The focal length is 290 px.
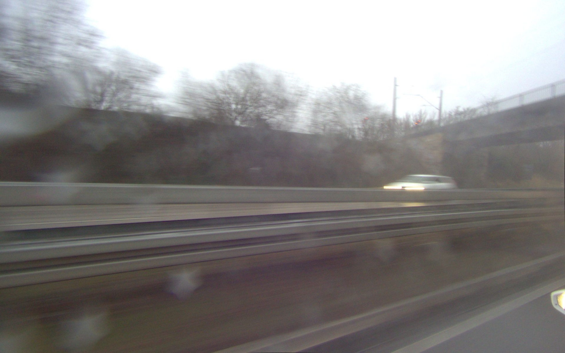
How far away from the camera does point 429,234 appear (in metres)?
5.82

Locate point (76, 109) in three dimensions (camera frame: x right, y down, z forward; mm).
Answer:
(-14173, -4532, 19767)

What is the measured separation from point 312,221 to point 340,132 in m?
28.9

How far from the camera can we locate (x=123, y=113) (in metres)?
21.1

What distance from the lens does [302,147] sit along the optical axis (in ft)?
81.7

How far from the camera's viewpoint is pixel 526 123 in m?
21.9

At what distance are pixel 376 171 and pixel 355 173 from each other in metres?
2.11

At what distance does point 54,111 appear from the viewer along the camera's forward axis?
17.0m

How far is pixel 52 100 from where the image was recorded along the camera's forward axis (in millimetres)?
17930

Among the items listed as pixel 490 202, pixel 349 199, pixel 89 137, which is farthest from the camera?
pixel 89 137

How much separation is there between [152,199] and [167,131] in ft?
70.2

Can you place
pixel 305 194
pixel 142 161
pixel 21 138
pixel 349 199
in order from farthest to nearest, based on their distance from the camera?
pixel 142 161 → pixel 21 138 → pixel 349 199 → pixel 305 194

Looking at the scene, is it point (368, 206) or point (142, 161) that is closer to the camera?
point (368, 206)

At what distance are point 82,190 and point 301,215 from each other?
51.9 feet

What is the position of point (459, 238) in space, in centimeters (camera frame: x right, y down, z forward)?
(380, 124, 629)

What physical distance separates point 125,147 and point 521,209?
18.7 meters

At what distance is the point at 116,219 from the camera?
2.94 m

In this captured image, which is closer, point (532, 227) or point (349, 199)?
point (349, 199)

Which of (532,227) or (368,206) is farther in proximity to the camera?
(532,227)

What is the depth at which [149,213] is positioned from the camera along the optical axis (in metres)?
3.02

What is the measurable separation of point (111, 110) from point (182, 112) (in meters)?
4.45

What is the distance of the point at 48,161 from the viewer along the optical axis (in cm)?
1642

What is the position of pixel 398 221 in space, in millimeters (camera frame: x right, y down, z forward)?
(1808, 651, 4627)
